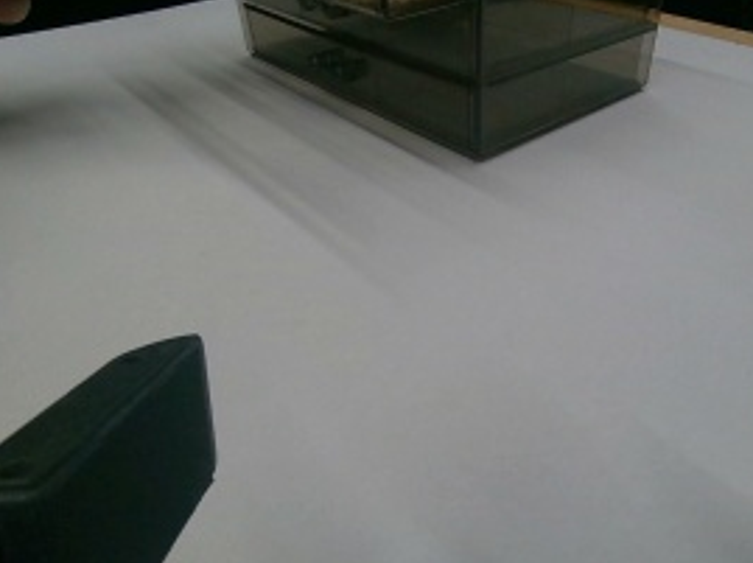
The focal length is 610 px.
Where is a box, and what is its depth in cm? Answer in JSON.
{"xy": [477, 60], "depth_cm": 25.8}
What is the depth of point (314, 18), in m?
0.34
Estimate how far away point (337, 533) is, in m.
0.14
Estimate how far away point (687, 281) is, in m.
0.21
